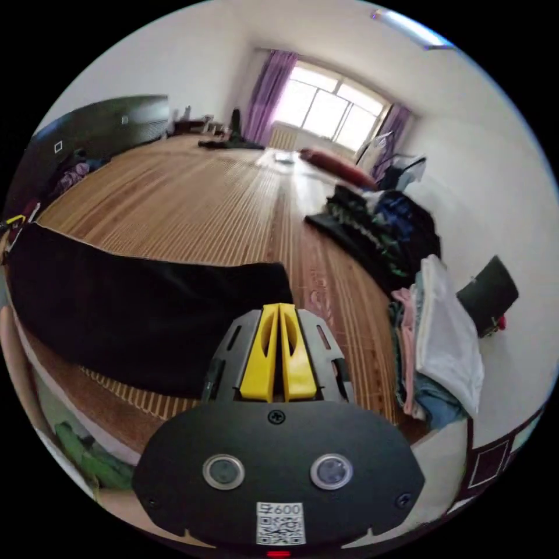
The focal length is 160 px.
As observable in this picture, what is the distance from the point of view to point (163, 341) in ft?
0.84

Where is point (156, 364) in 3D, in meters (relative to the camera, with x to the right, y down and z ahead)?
(-0.215, 0.138, 0.232)

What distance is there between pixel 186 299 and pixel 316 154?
181.5 cm

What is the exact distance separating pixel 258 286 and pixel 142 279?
280mm

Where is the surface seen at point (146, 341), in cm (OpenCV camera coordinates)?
(-24.0, 10.0, 24.1)

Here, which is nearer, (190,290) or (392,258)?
(190,290)

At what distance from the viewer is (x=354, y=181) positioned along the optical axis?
1.40 meters

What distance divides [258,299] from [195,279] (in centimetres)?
15.3

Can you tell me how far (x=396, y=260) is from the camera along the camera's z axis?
21.49 inches

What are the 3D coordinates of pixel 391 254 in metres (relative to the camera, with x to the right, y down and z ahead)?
(0.456, -0.128, 0.553)

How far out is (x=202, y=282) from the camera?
0.35 metres

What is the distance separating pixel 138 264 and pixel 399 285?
0.84m

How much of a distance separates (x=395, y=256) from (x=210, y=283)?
2.167 feet

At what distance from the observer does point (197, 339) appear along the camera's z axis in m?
0.28

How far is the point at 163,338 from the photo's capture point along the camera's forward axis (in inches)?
10.28

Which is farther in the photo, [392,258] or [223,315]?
[392,258]

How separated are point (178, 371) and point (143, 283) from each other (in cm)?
21.6

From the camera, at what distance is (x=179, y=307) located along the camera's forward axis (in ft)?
1.00

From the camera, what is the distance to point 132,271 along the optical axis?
31.2cm
